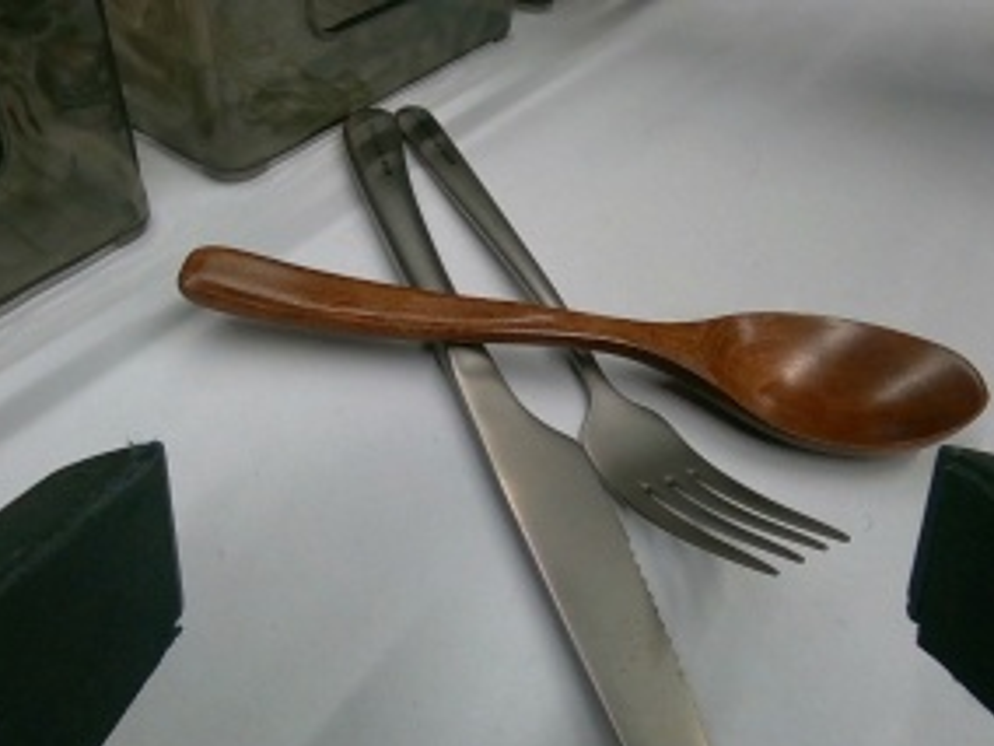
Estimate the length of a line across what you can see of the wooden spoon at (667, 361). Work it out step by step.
Physical size ≈ 18.0 cm
Edge pixels: (184, 292), (981, 406)
Apparent size = √((981 - 184)² + (406 - 292)²) = 805 px
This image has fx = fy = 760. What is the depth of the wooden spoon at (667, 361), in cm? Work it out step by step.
Depth = focal length · physical size / apparent size = 760 · 18.0 / 805 = 17.0 cm
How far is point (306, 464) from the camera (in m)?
0.161
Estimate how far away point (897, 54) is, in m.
0.332
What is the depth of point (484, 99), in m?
0.268
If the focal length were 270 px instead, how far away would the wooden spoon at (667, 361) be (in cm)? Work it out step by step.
Depth = focal length · physical size / apparent size = 270 · 18.0 / 805 = 6.0 cm
